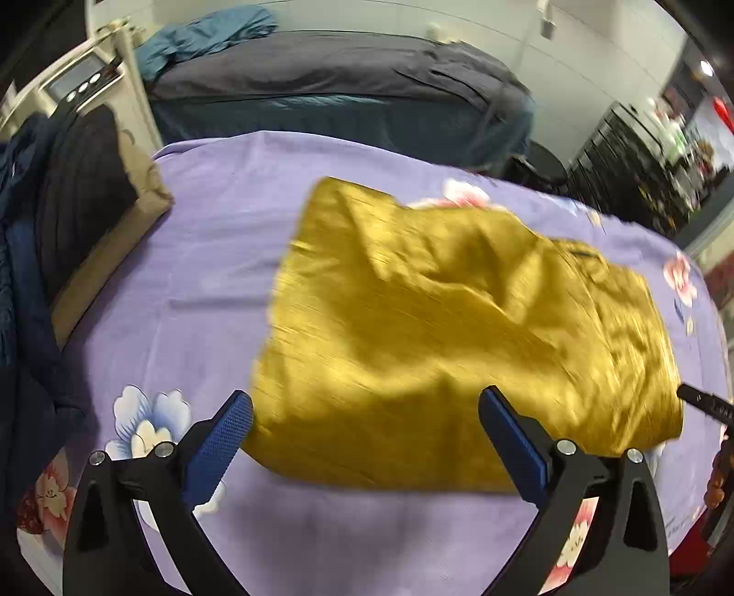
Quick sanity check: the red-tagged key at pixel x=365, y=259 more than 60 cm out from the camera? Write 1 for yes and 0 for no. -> I can't spot any red-tagged key.
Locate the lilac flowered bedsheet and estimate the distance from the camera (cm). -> x=207, y=257, 27.1 cm
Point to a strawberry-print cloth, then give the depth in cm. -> I don't see any strawberry-print cloth in this image.
